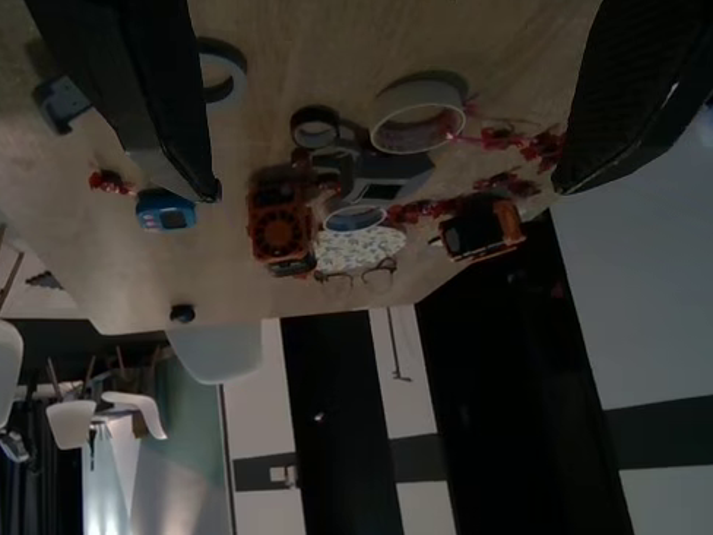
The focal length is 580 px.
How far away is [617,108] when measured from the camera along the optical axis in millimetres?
91

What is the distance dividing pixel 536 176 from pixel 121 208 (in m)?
0.462

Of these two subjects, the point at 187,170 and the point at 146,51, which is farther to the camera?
the point at 187,170

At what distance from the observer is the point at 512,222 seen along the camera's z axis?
2.314ft

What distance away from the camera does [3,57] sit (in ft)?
1.168

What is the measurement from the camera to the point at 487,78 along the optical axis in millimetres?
475

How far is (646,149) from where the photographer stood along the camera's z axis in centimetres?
9.0

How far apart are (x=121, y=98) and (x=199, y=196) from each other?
0.096 feet

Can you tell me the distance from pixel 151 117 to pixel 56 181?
19.68 inches

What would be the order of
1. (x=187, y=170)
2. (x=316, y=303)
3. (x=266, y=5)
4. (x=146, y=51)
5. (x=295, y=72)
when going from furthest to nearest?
(x=316, y=303)
(x=295, y=72)
(x=266, y=5)
(x=187, y=170)
(x=146, y=51)

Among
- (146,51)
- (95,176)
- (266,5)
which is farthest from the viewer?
(95,176)

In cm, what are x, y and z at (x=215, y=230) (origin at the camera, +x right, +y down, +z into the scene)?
(-16.6, -4.4, 67.8)

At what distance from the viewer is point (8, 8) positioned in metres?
0.321

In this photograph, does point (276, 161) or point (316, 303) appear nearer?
point (276, 161)

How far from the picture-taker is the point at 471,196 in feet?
2.327

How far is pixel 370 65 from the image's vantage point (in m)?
0.433

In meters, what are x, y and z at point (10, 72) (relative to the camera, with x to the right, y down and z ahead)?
(-0.226, -0.127, 0.370)

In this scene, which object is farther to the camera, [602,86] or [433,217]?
[433,217]

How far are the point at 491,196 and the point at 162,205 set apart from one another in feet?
1.275

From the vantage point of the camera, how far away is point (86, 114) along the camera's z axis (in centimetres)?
42.3

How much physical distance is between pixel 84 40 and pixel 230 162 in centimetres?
48.4

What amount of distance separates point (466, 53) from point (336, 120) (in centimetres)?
12.1

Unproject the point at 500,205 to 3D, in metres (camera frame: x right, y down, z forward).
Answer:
(0.171, -0.074, 0.699)
